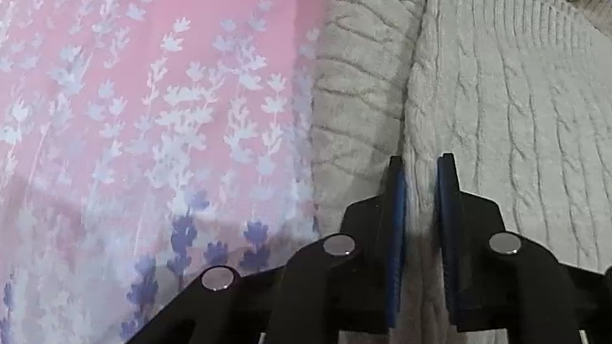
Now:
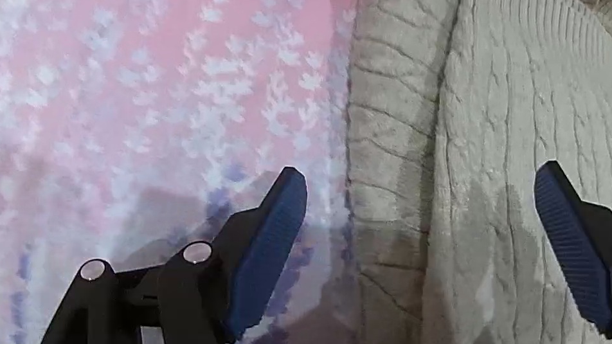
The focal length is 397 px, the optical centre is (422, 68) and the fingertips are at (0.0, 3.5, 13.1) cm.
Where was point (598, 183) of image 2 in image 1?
[588, 190]
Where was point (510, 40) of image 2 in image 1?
[481, 47]
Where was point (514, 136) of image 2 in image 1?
[486, 149]
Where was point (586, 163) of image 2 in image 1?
[572, 170]
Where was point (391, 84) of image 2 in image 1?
[351, 103]
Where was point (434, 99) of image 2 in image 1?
[399, 117]
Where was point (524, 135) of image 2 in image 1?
[498, 147]
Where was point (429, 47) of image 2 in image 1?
[391, 62]
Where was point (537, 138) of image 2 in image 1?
[512, 149]
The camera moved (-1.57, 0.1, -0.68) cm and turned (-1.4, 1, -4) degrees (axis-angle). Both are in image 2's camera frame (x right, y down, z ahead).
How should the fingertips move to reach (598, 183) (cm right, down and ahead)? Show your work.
Same point in image 1: (588, 190)
Lens distortion: too large to triangulate
Depth by eye: about 16.1 cm
Right of the camera: about 7.9 cm
Down from the camera: about 5.2 cm
From the fingertips = (right, down, depth) - fingertips = (7.9, 5.2, 16.1) - (0.0, 3.5, 13.1) = (7.9, 1.7, 3.0) cm
If I closed now, would that point be between the fingertips? no
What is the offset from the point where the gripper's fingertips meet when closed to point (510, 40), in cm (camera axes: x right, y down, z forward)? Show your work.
Same point in image 1: (481, 47)
Lens distortion: small
Corrected for the turn = (481, 47) rotated by (1.4, -1, 4) degrees = (476, 41)
Parallax in x = 476 - 510 = -34 px
Pixels from centre = 476 - 422 = 54 px
Depth = (focal length * move right - pixels from centre * move ahead) / parallax = (397 * (-1.57) - 54 * (-0.68)) / (-34) = (-623.29 - (-36.72)) / (-34) = -586.57 / (-34) = 17.3 cm
Right of the camera = (x - centre x) * depth / focal length = (510 - 422) * 17.3 / 397 = 3.8 cm
Down from the camera = (y - centre y) * depth / focal length = (40 - 68) * 17.3 / 397 = -1.2 cm
From the fingertips = (right, down, depth) - fingertips = (3.8, -1.2, 17.3) - (0.0, 3.5, 13.1) = (3.8, -4.7, 4.2) cm
If I closed now, would that point be between the fingertips? no
